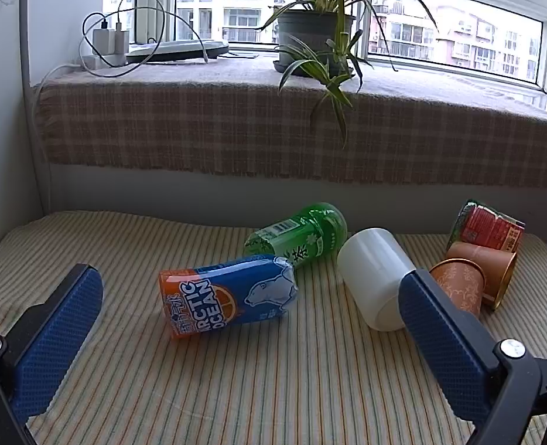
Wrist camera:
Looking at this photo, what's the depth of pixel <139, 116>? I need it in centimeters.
48.1
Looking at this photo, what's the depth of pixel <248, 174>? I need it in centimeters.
52.9
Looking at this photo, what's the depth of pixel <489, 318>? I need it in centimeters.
36.7
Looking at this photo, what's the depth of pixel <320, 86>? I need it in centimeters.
48.7
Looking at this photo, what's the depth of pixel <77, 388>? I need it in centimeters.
25.5
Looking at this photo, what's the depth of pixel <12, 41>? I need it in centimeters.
38.9
